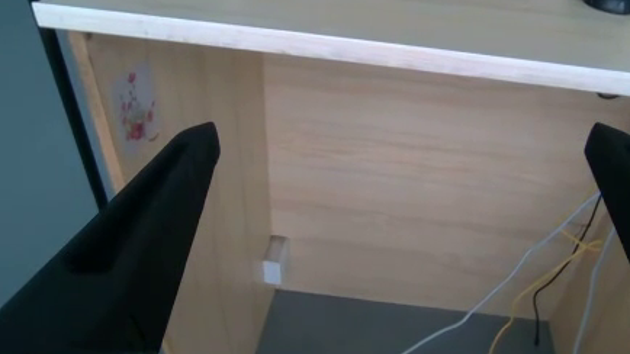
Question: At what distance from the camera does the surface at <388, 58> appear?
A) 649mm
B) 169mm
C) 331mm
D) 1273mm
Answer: C) 331mm

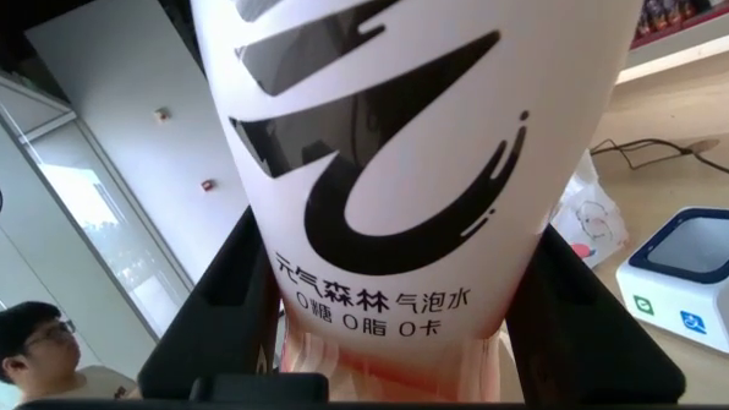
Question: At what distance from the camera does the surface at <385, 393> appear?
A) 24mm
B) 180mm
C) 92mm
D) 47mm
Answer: C) 92mm

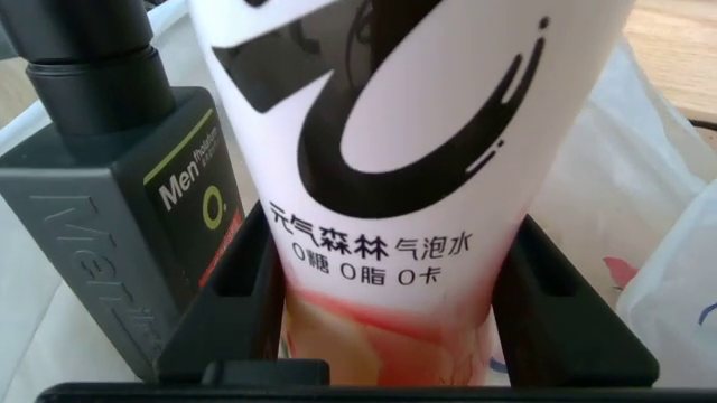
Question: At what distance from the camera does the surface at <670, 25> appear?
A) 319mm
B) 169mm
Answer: A) 319mm

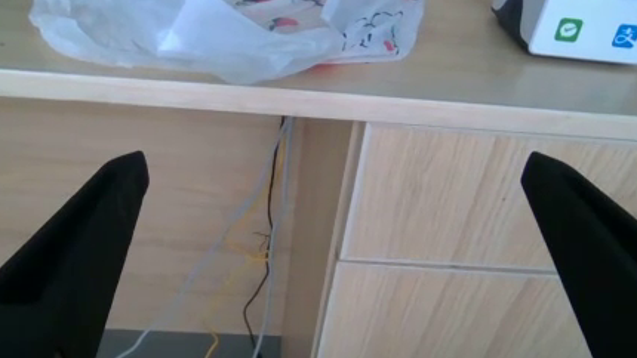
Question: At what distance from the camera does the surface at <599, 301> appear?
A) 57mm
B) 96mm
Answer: B) 96mm

